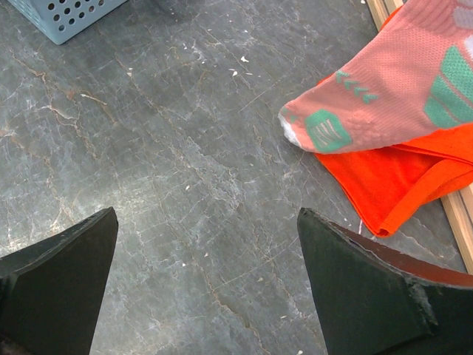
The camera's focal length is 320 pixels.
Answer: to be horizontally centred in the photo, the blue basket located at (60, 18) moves right.
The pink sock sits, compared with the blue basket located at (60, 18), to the right in the photo.
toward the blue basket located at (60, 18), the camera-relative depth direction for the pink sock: farther
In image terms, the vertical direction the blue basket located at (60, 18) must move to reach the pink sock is down.
